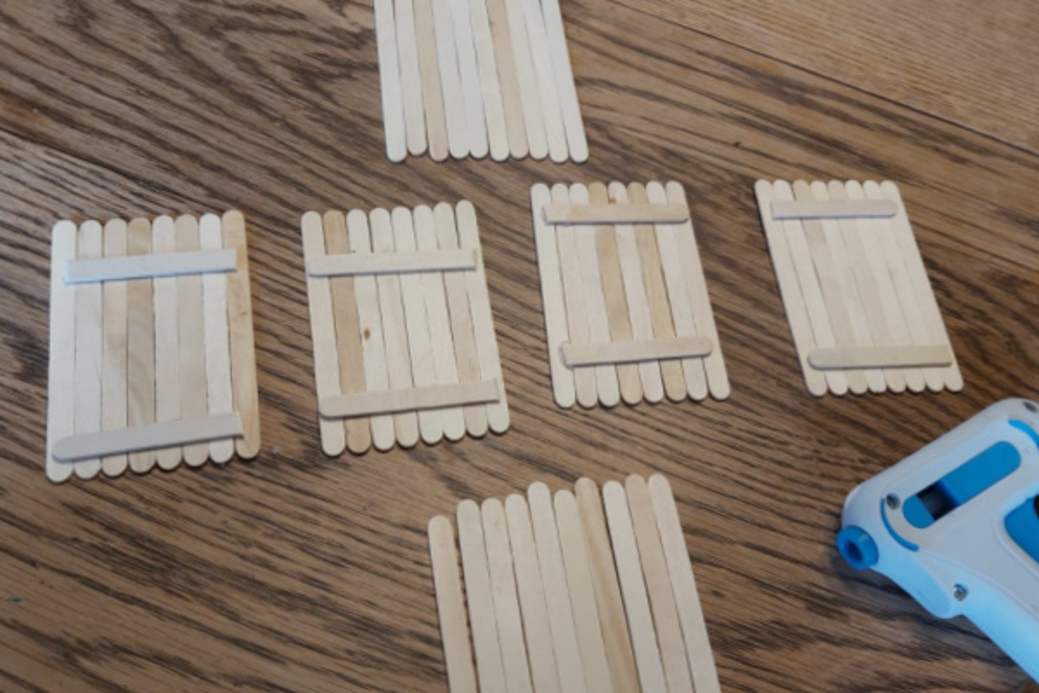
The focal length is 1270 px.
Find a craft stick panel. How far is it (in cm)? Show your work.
Location: (151, 347)
Opposite edges: (137, 472), (165, 219)
Apparent size = sqrt((165 - 137)^2 + (472 - 219)^2) = 255 px
True size ≈ 10.4 cm
Distance from the camera = focal length * true size / apparent size = 1270 * 10.4 / 255 = 51.8 cm
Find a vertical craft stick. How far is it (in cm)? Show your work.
Location: (113, 347)
Opposite edges: (113, 475), (115, 219)
Apparent size = sqrt((115 - 113)^2 + (475 - 219)^2) = 256 px
True size ≈ 10.4 cm
Distance from the camera = focal length * true size / apparent size = 1270 * 10.4 / 256 = 51.6 cm
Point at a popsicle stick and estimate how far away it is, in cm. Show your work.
Location: (61, 347)
Opposite edges: (58, 482), (64, 222)
Apparent size = sqrt((64 - 58)^2 + (482 - 222)^2) = 260 px
True size ≈ 10.5 cm
Distance from the camera = focal length * true size / apparent size = 1270 * 10.5 / 260 = 51.3 cm
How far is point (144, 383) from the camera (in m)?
0.51
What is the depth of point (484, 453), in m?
0.53
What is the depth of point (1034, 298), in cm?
61.4
